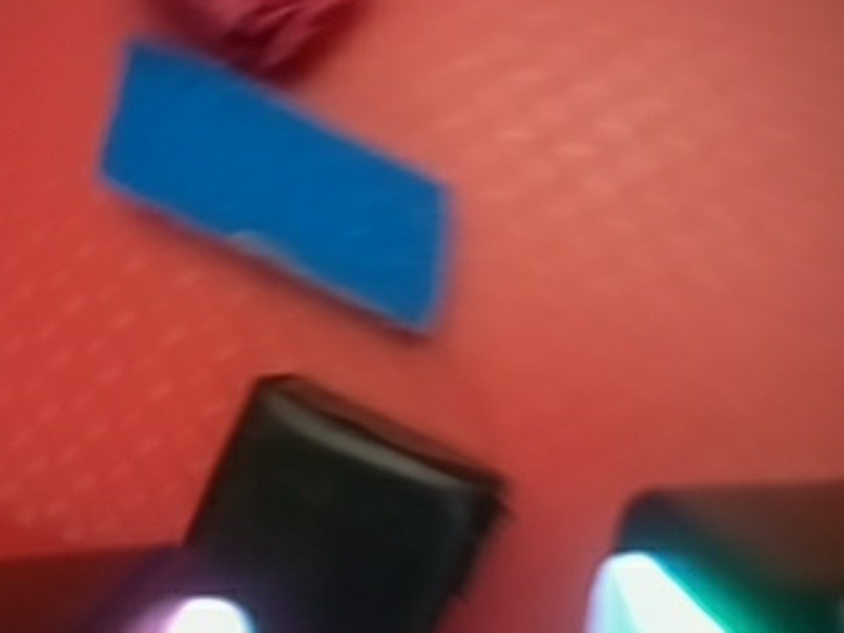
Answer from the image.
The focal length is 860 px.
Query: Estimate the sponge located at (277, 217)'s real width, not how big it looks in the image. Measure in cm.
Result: ~2.4 cm
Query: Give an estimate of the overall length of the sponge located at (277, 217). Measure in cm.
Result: ~6.5 cm
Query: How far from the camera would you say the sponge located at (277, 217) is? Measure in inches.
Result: ~5.7 in
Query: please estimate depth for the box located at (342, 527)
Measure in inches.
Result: ~5.6 in
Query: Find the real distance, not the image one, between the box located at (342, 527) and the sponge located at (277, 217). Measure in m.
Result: ~0.053 m
